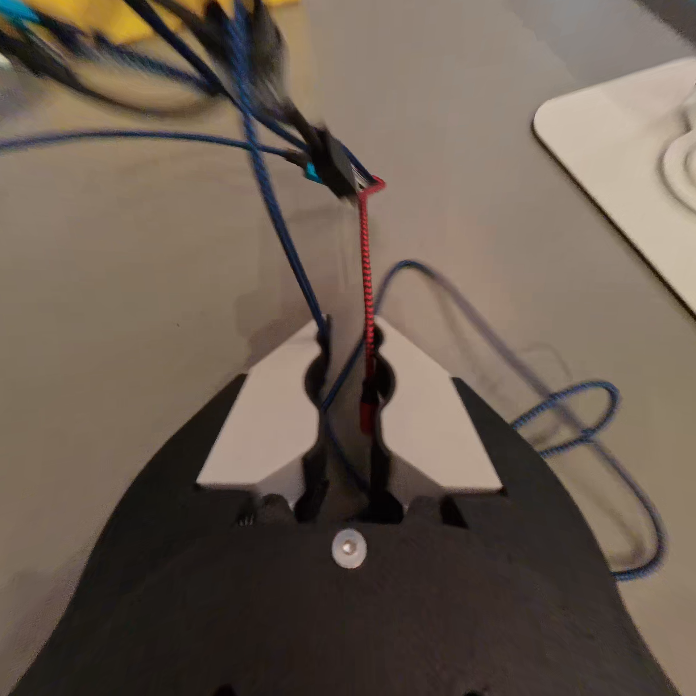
What depth would a depth sensor at the camera report for the grey table at (113, 301) (meters)?

approx. 0.179 m

What's the depth to the point at (359, 231) (meters)?

approx. 0.191 m

Which is farther out, the point at (128, 369) or the point at (389, 211)?

the point at (389, 211)

What distance separates the point at (74, 153) from the camera (meters)?

approx. 0.223 m

Depth check: is the point at (102, 458) in front of the point at (634, 277) from the camera's point of view? Write 1 for yes and 0 for no.

1

